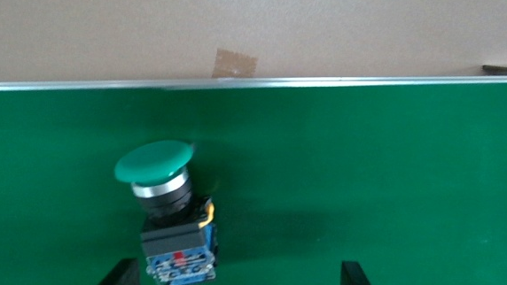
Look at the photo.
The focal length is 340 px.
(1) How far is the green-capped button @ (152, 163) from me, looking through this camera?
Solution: 17.1 centimeters
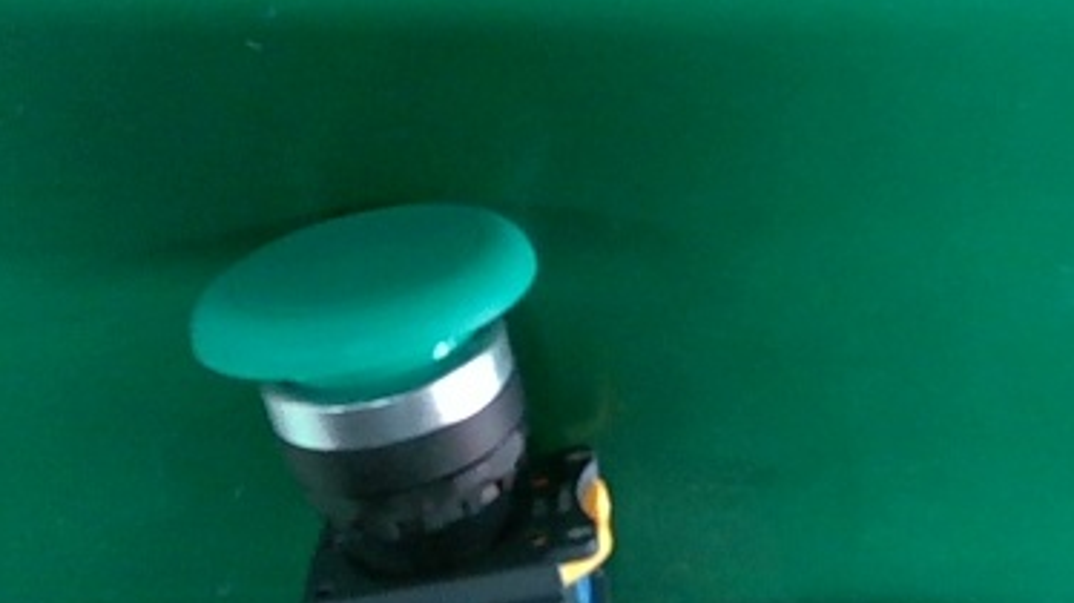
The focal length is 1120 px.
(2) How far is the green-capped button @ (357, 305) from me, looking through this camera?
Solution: 12.6 centimeters
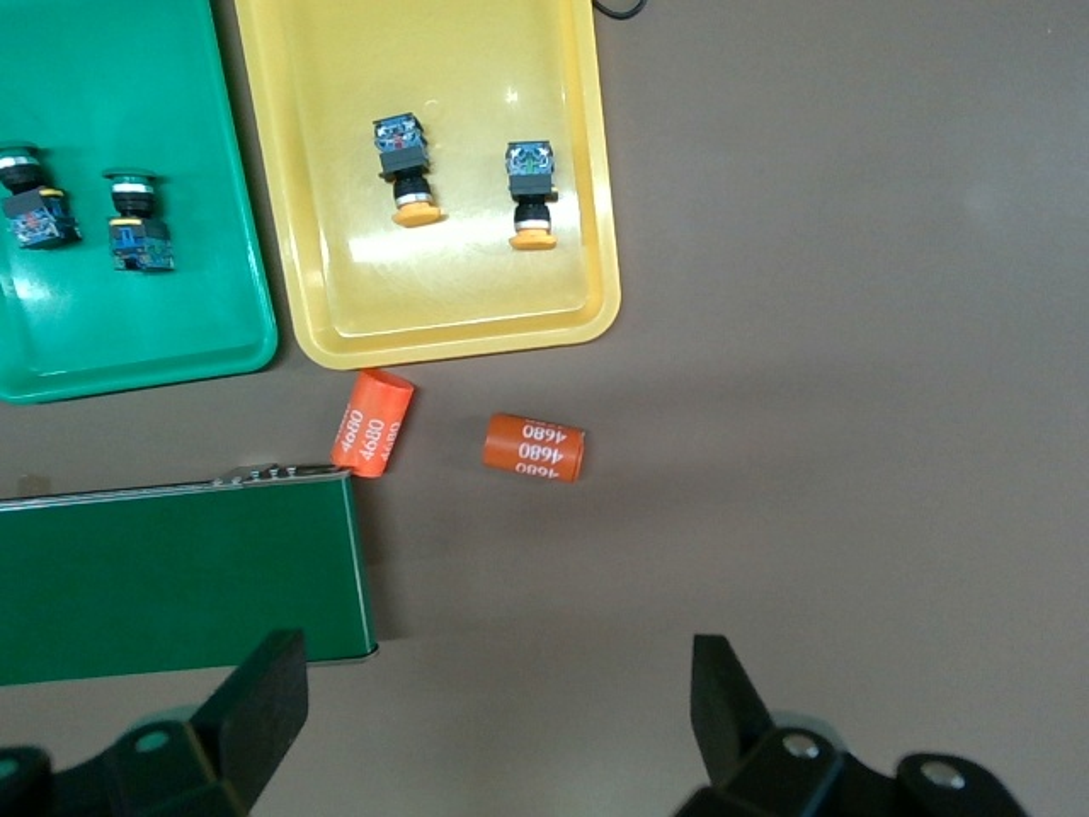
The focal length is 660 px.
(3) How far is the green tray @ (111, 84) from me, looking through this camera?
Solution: 52.5 centimeters
